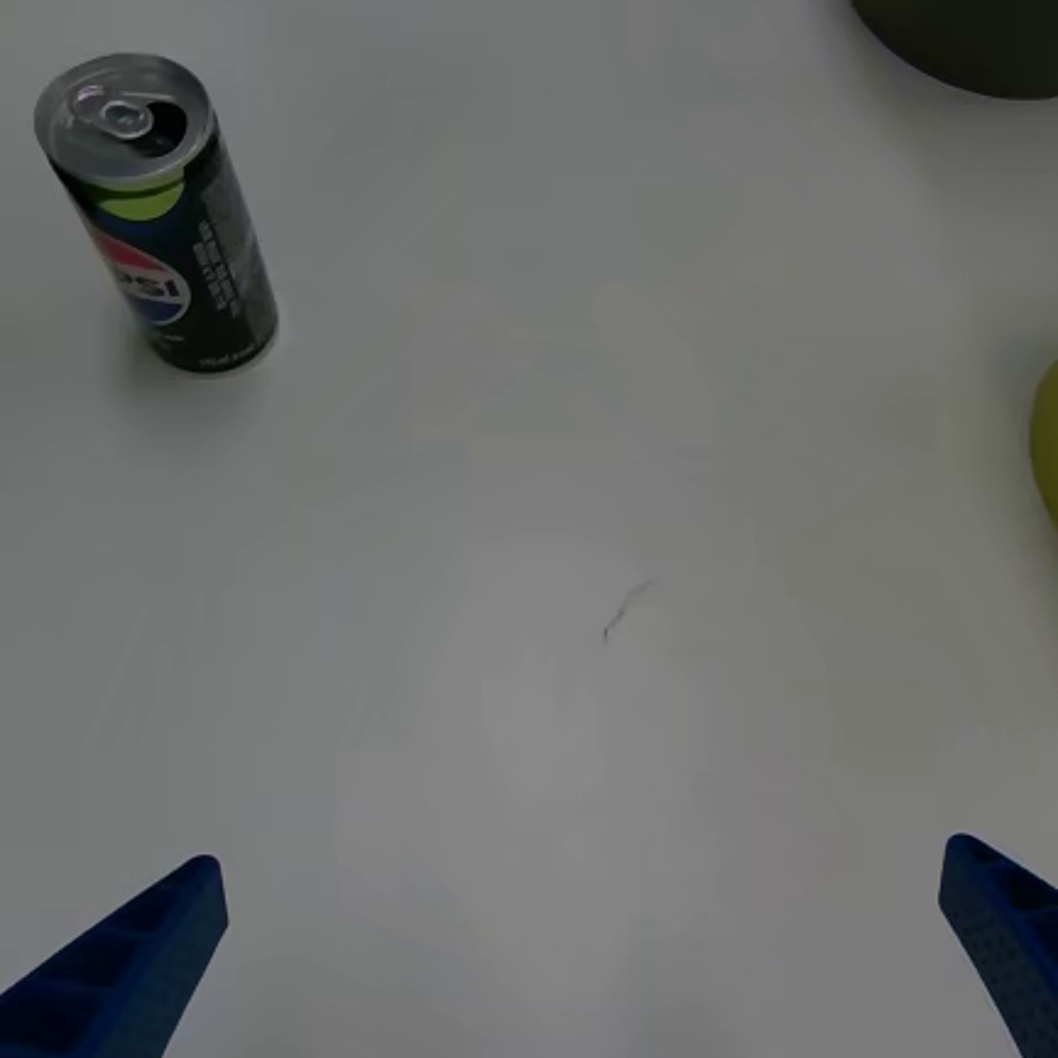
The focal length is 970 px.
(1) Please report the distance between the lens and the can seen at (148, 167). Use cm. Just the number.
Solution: 28.2
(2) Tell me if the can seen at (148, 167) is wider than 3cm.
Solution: yes
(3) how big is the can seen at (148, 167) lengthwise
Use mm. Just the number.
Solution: 110
